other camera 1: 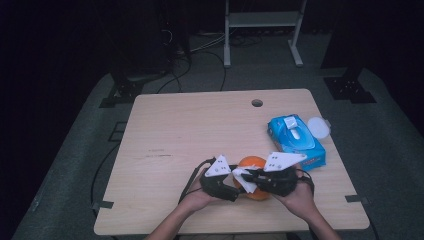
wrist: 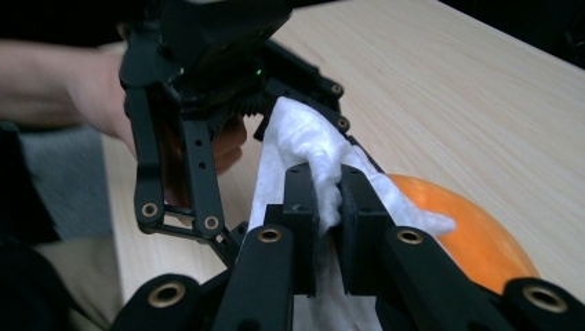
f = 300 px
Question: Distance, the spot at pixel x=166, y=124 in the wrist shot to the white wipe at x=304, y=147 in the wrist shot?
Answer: 0.078 metres

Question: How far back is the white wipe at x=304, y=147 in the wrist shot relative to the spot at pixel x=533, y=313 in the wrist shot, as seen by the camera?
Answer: 0.053 metres

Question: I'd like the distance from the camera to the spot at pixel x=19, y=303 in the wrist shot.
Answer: 0.241 metres

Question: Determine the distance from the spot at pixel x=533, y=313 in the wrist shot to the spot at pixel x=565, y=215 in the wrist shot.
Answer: 0.285 metres

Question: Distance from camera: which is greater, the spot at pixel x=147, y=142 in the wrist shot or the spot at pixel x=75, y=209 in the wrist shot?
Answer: the spot at pixel x=75, y=209 in the wrist shot

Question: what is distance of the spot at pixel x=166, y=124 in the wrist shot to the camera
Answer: 0.144 metres

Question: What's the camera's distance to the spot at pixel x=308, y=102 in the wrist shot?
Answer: 0.163 metres

